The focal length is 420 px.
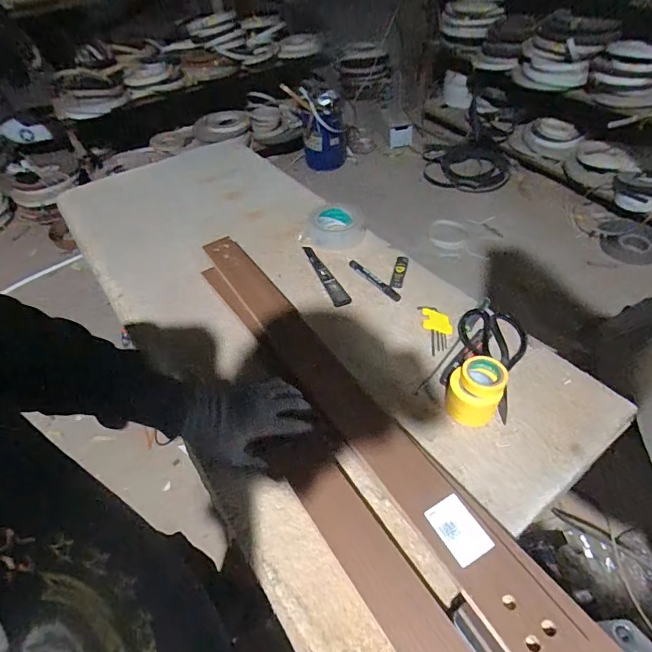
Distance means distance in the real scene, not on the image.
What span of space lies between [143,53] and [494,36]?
1.788 m

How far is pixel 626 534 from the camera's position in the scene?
4.122 feet

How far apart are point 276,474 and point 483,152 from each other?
2518mm

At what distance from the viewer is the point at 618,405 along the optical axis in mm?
555

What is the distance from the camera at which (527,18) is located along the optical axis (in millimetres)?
2041

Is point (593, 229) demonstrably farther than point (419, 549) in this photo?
Yes

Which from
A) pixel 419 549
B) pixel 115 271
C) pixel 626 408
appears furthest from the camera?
pixel 115 271

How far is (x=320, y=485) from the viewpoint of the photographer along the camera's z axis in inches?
20.38

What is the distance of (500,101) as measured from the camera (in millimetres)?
2424

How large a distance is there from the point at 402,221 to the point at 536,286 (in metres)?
0.763

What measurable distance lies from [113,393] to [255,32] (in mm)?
2227

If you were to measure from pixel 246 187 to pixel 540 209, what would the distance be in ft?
6.400

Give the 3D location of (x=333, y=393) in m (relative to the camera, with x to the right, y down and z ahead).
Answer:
(0.010, 0.090, 0.564)

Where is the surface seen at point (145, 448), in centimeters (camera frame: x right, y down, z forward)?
(-64.9, 44.2, 151.4)

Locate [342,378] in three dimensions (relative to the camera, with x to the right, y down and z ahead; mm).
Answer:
(22, 71, 573)

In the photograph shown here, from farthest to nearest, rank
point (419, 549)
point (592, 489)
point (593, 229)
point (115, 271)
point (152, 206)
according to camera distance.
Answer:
point (593, 229) > point (592, 489) > point (115, 271) > point (152, 206) > point (419, 549)

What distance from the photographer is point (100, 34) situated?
1.837m

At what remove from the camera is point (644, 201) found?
2.080 meters

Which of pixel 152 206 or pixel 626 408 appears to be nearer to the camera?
pixel 626 408

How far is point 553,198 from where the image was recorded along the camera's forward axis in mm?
2319

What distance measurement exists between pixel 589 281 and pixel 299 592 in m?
2.111

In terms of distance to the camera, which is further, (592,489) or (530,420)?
(592,489)

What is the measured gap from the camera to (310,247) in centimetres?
85.4
